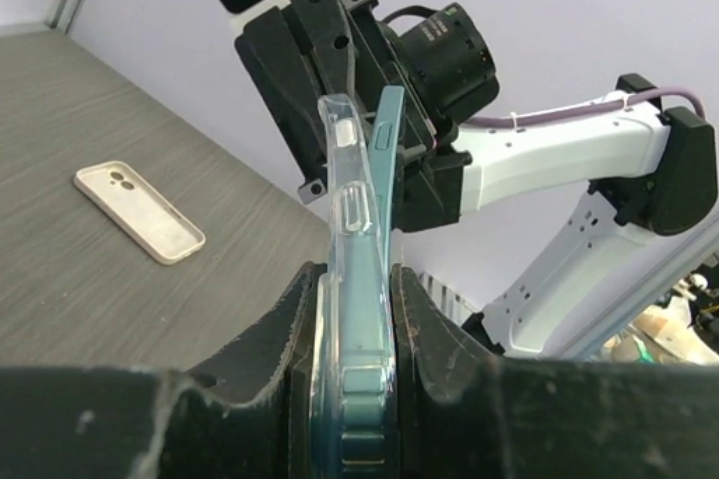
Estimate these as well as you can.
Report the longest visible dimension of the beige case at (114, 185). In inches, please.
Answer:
5.8 in.
